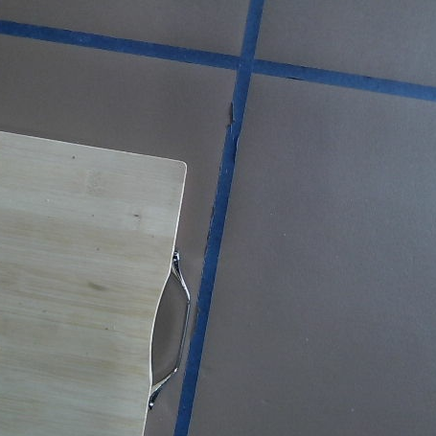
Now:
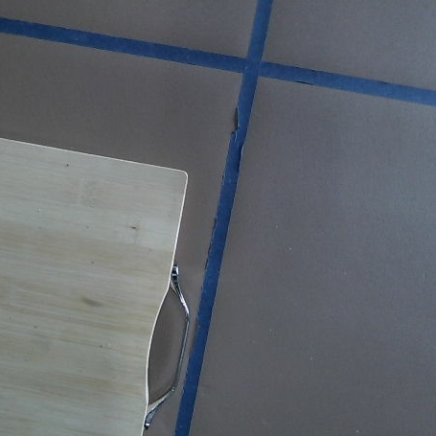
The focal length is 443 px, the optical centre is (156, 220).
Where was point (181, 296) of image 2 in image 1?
[182, 281]
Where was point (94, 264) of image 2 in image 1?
[99, 251]
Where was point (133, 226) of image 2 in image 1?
[136, 214]
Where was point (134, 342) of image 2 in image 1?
[138, 325]
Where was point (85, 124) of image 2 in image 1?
[90, 119]
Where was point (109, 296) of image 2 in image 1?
[114, 281]
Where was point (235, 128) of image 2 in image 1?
[230, 122]
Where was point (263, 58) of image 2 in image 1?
[256, 56]
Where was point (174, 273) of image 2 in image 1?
[175, 258]
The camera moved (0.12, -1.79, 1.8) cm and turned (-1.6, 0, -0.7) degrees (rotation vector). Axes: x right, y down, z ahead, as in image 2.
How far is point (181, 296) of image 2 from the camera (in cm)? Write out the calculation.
Match in image 1: (182, 281)
Lens distortion: small
Without the rotation = (182, 281) rotated by (1.6, 0, 0.7) degrees = (181, 269)
Parallax in y = 269 - 296 = -27 px
Pixels from centre = 269 - 220 = 49 px
Depth = (focal length * move down - pixels from centre * move ahead) / parallax = (443 * (-1.79) - 49 * 1.8) / (-27) = (-792.97 - 88.2) / (-27) = -881.17 / (-27) = 32.6 cm
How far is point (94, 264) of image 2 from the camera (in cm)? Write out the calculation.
Match in image 1: (99, 251)
Lens distortion: small
Without the rotation = (99, 251) rotated by (1.6, 0, 0.7) degrees = (99, 238)
Parallax in y = 238 - 264 = -26 px
Pixels from centre = 238 - 220 = 18 px
Depth = (focal length * move down - pixels from centre * move ahead) / parallax = (443 * (-1.79) - 18 * 1.8) / (-26) = (-792.97 - 32.4) / (-26) = -825.37 / (-26) = 31.7 cm
